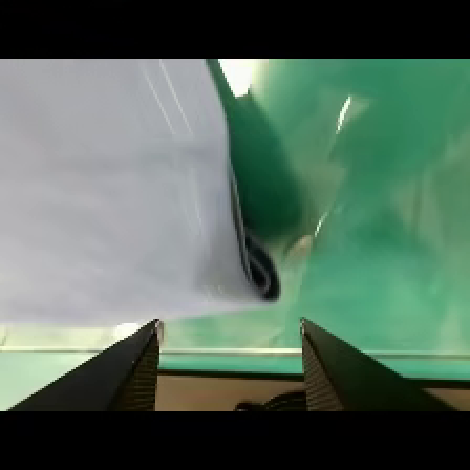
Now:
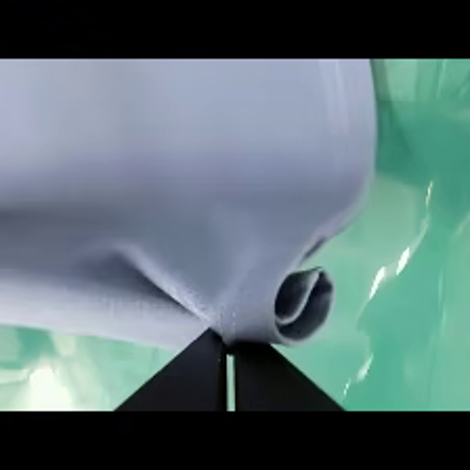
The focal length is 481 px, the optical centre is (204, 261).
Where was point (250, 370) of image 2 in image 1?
on the gripper
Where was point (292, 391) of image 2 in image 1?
on the gripper
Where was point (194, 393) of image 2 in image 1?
on the gripper
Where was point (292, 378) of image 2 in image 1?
on the gripper
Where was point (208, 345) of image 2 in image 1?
on the gripper
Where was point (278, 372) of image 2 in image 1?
on the gripper
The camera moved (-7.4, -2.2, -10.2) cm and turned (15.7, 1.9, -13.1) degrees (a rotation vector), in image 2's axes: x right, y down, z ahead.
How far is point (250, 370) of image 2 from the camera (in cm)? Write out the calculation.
In image 1: it moves with the camera, so can't triangulate
Depth by eye ~ 12.4 cm
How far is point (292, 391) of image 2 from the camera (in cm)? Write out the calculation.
In image 1: it moves with the camera, so can't triangulate
Depth by eye ~ 11.1 cm
